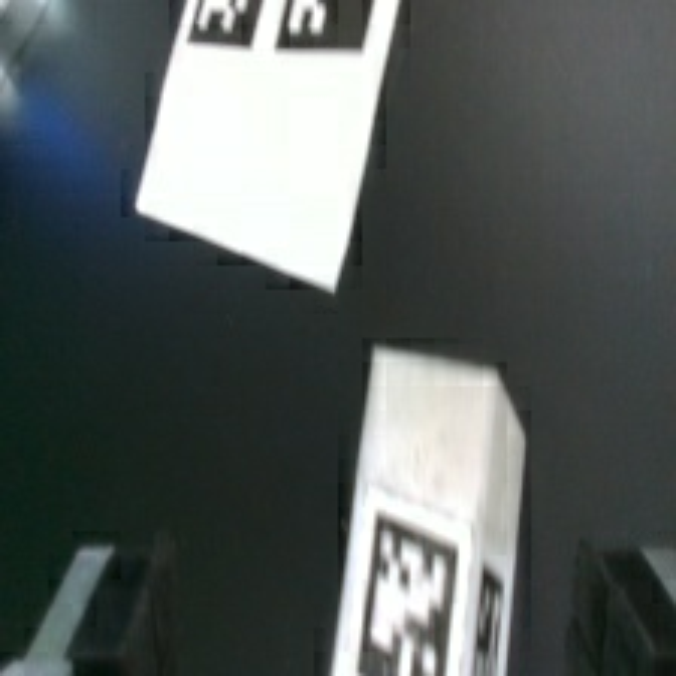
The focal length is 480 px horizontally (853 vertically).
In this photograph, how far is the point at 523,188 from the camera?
13.6 centimetres

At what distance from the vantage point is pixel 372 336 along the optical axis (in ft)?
0.501

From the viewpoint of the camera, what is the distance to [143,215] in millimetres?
234

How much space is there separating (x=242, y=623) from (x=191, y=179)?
0.118 m

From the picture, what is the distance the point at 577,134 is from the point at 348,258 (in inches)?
2.85

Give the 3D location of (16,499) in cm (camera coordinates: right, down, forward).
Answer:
(-16.7, 4.8, 24.4)

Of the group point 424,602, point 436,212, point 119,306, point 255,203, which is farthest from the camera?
point 119,306

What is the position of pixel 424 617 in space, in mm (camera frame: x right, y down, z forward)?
(17, 33, 98)

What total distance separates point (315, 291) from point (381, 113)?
0.140ft

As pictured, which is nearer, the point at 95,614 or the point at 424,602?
the point at 95,614

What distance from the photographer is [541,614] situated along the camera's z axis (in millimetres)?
114

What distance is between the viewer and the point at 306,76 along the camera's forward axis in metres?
0.192

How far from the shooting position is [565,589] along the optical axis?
4.42 inches

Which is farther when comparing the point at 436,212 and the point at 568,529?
the point at 436,212

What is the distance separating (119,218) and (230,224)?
8.2 cm

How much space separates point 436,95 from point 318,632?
0.339 ft

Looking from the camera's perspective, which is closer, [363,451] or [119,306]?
[363,451]

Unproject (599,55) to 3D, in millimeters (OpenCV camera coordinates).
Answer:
(71, -43, 132)

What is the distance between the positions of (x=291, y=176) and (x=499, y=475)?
111mm

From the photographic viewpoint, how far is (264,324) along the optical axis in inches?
7.01

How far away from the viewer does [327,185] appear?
6.90 inches

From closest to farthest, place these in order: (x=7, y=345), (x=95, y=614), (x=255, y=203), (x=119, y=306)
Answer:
(x=95, y=614) → (x=255, y=203) → (x=119, y=306) → (x=7, y=345)

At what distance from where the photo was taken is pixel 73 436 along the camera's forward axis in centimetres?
22.8
